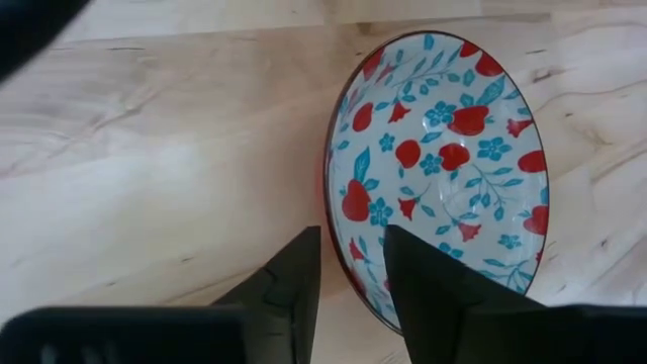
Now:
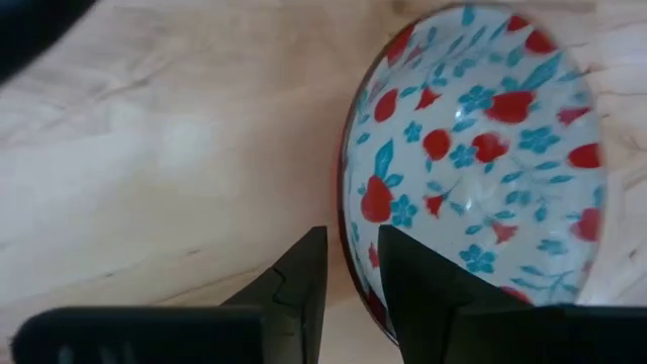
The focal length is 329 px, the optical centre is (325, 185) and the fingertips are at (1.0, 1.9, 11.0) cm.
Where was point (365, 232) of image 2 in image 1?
[348, 229]
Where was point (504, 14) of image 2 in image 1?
[458, 42]
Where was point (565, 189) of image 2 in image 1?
[518, 191]
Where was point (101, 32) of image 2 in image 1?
[95, 69]
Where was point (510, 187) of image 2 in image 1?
[472, 191]
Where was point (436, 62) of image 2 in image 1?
[404, 80]
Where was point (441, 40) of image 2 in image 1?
[407, 62]
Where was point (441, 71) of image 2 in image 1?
[409, 88]
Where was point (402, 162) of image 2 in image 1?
[378, 168]
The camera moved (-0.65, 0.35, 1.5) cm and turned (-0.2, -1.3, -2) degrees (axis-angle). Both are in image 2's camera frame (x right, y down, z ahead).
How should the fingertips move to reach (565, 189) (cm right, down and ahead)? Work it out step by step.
In image 1: (518, 191)
Lens distortion: small
With the camera's turn undone = (518, 191) rotated by (0.2, 1.3, 2) degrees = (528, 197)
Shift in x = 528 − 565 = -37 px
Pixels from centre = 528 − 325 = 203 px
Depth = (focal length × move right − pixels from centre × move ahead) / shift = (329 × (-0.65) − 203 × 1.5) / (-37) = (-213.85 − 304.5) / (-37) = -518.35 / (-37) = 14.0 cm
Right of the camera ≈ 10.4 cm
Down from the camera ≈ 0.2 cm
From the fingertips = (right, down, depth) − fingertips = (10.4, 0.2, 14.0) − (1.0, 1.9, 11.0) = (9.4, -1.7, 3.0) cm
Between the fingers? no
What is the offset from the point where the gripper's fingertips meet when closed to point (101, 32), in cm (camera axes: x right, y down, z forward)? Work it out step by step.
In image 1: (95, 69)
Lens distortion: small
With the camera's turn undone = (95, 69) rotated by (0.2, 1.3, 2) degrees = (110, 62)
Shift in y = 62 − 32 = 30 px
Pixels from centre = 62 − 185 = -123 px
Depth = (focal length × move down − pixels from centre × move ahead) / shift = (329 × 0.35 − (-123) × 1.5) / 30 = (115.15 − (-184.5)) / 30 = 299.65 / 30 = 10.0 cm
Right of the camera = (x − centre x) × depth / focal length = (101 − 325) × 10.0 / 329 = -6.8 cm
Down from the camera = (y − centre y) × depth / focal length = (32 − 185) × 10.0 / 329 = -4.7 cm
From the fingertips = (right, down, depth) − fingertips = (-6.8, -4.7, 10.0) − (1.0, 1.9, 11.0) = (-7.8, -6.6, -1.0) cm
Between the fingers? no
